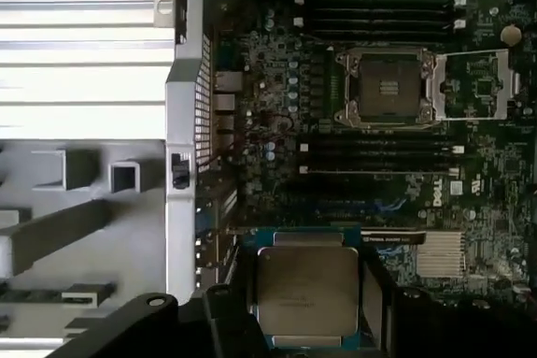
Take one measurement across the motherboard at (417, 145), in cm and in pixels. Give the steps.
Physical size ≈ 29.2 cm
Edge pixels: (231, 141), (533, 149)
Size in the image = √((533 - 231)² + (149 - 141)²) = 302 px
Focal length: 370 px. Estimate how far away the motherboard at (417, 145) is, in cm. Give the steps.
Depth = focal length · physical size / size in the image = 370 · 29.2 / 302 = 35.8 cm
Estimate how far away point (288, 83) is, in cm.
35.2
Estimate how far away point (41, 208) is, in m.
0.378
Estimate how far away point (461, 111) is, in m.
0.353
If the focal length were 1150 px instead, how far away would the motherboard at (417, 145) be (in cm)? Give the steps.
Depth = focal length · physical size / size in the image = 1150 · 29.2 / 302 = 111.2 cm
